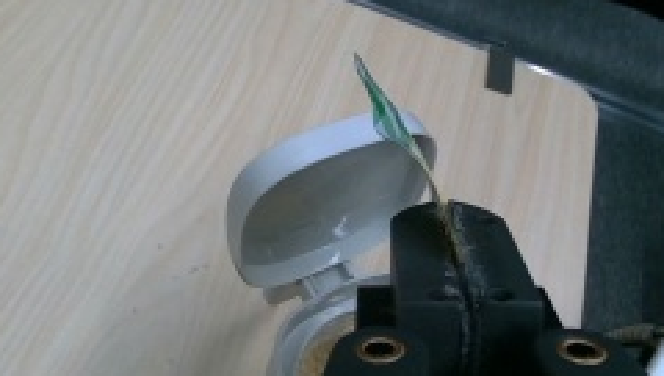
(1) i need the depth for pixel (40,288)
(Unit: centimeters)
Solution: Around 32.9 centimeters.
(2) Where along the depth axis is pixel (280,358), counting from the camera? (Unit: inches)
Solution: Around 9.0 inches.
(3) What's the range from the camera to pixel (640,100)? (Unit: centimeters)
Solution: Around 141.0 centimeters.
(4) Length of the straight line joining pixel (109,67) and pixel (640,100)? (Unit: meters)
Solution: Around 1.349 meters.
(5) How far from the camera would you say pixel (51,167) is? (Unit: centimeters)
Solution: Around 36.8 centimeters.
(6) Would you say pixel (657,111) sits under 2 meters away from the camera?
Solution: Yes.
